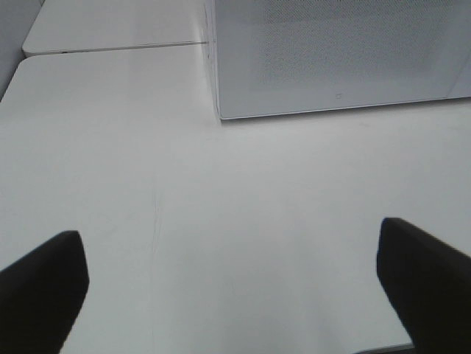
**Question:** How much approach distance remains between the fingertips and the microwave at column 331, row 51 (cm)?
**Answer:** Estimated 38.4 centimeters.

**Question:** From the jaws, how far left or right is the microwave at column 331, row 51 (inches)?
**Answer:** Should be 5.1 inches to the right.

